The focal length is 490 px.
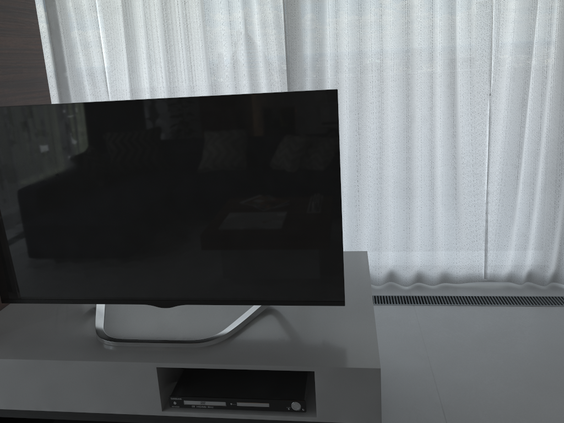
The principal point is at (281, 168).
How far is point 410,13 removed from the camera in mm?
2571

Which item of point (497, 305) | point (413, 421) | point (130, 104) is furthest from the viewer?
point (497, 305)

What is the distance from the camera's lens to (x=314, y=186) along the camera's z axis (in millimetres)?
1515

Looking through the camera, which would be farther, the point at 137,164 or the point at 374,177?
the point at 374,177

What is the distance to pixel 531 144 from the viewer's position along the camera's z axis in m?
2.69

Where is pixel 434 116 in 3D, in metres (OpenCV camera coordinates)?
(0.85, -0.29, 2.70)

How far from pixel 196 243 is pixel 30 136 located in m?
0.65

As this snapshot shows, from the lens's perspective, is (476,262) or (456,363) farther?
(476,262)

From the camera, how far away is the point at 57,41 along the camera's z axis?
2924 mm

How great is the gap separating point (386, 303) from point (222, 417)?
1.58 meters

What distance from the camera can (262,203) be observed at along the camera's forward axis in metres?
1.55

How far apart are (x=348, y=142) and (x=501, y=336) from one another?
1.27m

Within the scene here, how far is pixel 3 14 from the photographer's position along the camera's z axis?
76.7 inches

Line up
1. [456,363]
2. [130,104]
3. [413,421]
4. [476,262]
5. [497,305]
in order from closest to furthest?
[130,104] < [413,421] < [456,363] < [497,305] < [476,262]

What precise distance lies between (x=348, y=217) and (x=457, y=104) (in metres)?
0.90

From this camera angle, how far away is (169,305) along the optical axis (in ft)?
5.47

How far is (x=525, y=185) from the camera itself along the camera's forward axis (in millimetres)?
2751

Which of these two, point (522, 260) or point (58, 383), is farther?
point (522, 260)

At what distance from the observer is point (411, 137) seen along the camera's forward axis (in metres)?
2.72

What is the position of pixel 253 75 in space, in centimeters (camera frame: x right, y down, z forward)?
(-16, -53, 277)

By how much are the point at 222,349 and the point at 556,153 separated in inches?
84.1

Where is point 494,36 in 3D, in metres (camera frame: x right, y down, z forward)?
(1.13, -0.70, 2.58)

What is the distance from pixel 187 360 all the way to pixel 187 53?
185 centimetres
